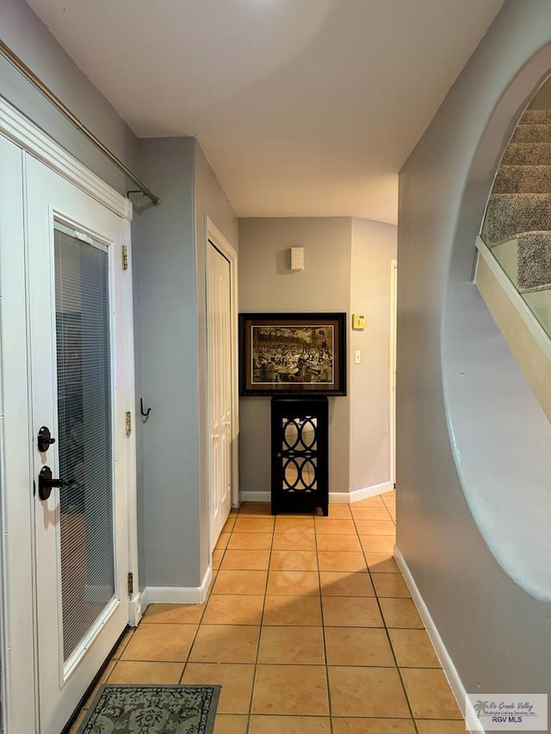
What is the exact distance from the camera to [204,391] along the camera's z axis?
263cm

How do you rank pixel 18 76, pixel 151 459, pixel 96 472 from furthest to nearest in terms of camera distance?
pixel 151 459 → pixel 96 472 → pixel 18 76

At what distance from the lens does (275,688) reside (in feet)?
6.14

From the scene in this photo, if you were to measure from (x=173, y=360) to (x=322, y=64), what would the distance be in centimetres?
143

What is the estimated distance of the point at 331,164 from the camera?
9.00 feet

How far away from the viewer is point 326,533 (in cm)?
340

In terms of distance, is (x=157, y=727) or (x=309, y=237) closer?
(x=157, y=727)

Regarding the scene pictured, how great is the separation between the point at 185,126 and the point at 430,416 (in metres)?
1.75

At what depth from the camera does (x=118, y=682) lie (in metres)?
1.90

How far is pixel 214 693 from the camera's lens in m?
1.84

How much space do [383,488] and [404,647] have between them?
2.21 m

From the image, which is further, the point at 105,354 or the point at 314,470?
the point at 314,470

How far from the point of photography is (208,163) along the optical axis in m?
2.71

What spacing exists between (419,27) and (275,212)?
91.5 inches

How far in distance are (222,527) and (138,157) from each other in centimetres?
244

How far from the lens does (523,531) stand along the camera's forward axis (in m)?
1.60

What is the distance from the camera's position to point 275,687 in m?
1.88

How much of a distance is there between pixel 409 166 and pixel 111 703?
282 cm

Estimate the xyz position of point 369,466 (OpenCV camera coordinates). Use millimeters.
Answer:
(817, 865, 4180)

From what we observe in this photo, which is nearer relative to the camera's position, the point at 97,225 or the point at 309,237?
the point at 97,225

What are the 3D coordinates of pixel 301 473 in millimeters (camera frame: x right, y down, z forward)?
(206, 839, 3791)

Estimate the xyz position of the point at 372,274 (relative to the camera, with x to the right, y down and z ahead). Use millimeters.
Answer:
(813, -774, 4051)

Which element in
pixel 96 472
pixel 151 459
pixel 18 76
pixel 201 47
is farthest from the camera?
pixel 151 459
